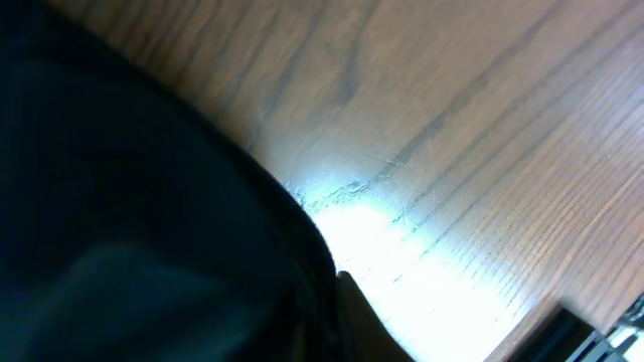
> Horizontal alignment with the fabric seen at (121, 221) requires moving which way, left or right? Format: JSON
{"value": "left"}
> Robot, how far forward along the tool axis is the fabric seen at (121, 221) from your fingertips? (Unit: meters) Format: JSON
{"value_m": 0.032}
